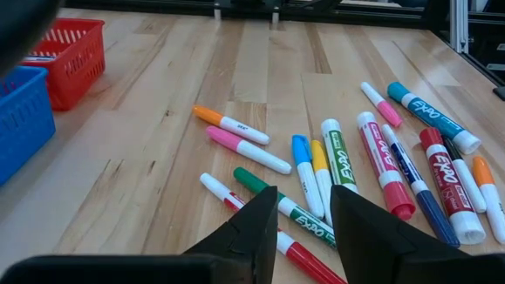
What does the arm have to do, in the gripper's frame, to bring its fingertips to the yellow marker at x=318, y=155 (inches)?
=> right by 0.8, then down by 1.2, then forward by 5.0
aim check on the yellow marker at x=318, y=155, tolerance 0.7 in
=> no
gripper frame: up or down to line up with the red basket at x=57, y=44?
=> up
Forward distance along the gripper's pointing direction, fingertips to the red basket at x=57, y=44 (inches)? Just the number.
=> 10.0
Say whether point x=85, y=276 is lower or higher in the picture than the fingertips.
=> lower
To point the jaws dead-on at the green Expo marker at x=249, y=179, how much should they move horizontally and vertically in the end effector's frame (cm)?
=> left by 3.5, then down by 4.0
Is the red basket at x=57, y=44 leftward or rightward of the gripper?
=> left
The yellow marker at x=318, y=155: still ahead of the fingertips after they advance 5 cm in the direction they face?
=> yes
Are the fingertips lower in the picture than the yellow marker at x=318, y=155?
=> yes
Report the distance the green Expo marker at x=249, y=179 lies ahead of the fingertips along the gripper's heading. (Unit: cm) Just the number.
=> 10.0
